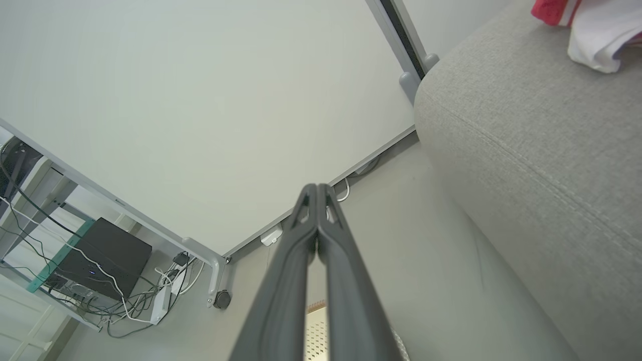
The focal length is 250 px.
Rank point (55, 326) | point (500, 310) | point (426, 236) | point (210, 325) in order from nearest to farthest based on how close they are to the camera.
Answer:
point (500, 310) → point (426, 236) → point (210, 325) → point (55, 326)

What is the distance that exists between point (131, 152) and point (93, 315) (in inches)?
64.39

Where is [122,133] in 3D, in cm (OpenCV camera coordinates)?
(-58.0, -13.6, 70.7)

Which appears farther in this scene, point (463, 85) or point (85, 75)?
point (85, 75)

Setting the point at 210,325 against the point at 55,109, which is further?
the point at 210,325

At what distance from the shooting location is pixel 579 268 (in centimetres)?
16.8

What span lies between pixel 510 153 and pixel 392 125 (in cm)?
58.0

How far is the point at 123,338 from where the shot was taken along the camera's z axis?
130.6 centimetres

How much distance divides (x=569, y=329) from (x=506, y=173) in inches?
6.29

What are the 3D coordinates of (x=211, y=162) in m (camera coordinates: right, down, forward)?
(-0.347, -0.055, 0.790)

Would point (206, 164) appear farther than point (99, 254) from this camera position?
No

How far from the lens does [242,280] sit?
3.189 feet

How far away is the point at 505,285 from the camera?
442 mm

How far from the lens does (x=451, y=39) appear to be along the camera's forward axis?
660mm

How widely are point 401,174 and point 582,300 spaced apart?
2.098 feet

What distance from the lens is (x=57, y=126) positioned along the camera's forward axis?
2.214 ft

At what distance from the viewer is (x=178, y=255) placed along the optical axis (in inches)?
54.02

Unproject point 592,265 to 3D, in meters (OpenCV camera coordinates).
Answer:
(0.187, 0.059, 0.157)

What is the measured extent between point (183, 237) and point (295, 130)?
0.625 m

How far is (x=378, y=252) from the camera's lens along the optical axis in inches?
26.08

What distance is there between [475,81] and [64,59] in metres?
0.907

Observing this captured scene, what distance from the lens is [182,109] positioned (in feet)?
2.262

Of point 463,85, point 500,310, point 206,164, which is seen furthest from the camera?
point 206,164
